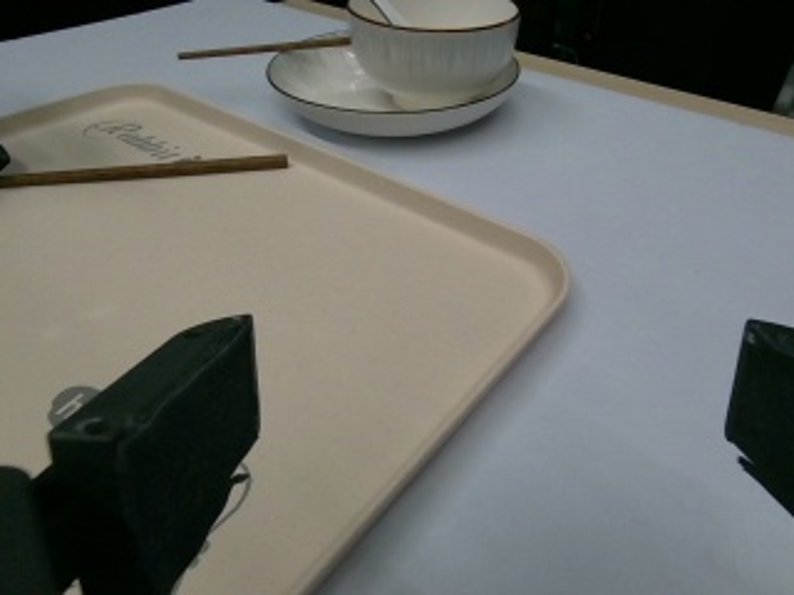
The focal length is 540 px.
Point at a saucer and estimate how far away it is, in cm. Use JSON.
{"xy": [316, 78], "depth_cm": 40.2}
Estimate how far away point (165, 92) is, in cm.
39.3
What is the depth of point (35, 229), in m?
0.282
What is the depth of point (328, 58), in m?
0.415
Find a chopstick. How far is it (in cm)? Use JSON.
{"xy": [266, 162], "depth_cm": 32.3}
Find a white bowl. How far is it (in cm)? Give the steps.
Pixel: (437, 55)
Endpoints: (358, 54), (512, 54)
Size in the image = 512 - 358 = 154 px
Actual size: about 10.0 cm
Depth = focal length * actual size / size in the image = 540 * 10.0 / 154 = 35.1 cm
